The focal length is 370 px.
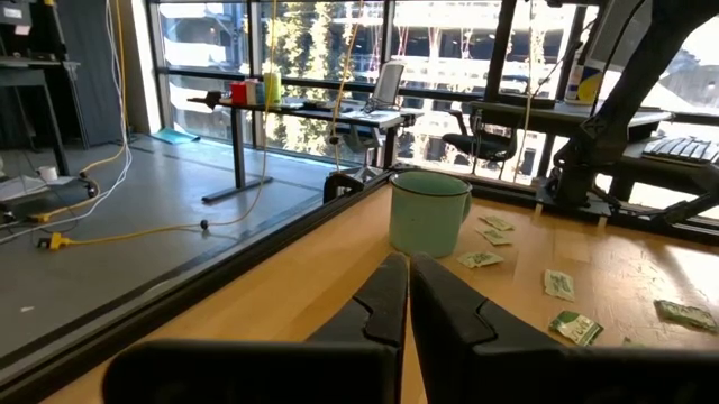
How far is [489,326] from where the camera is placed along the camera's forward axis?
0.06 m

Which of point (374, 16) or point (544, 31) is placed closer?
point (544, 31)

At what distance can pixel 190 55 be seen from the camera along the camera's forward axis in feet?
11.86

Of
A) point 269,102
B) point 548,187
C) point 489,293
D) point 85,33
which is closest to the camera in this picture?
point 489,293

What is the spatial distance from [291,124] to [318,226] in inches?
120.33

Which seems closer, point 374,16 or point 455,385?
point 455,385

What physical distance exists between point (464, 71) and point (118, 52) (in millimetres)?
3231

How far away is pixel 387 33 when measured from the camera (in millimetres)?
2892

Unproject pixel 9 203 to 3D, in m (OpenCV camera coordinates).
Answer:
(-2.032, -0.015, 2.075)

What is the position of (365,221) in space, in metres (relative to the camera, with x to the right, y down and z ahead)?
(0.005, 0.025, 0.591)

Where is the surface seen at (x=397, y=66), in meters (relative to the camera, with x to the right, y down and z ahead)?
(0.245, -0.996, 2.591)

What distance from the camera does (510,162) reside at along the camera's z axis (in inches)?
102.92

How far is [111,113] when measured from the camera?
349.2 centimetres

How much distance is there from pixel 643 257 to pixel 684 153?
22.79 inches

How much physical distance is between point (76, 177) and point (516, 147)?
2983mm

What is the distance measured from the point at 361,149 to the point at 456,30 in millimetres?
1143

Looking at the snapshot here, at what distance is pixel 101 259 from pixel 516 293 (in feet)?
6.39

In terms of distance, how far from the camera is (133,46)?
3.50 m

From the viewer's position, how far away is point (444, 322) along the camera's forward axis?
2.72 inches

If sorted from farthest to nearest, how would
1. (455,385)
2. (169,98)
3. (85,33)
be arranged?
(169,98) > (85,33) > (455,385)

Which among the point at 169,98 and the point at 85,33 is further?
the point at 169,98

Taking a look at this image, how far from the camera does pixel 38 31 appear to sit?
2.52 meters

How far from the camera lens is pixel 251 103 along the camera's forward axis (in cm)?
204.0
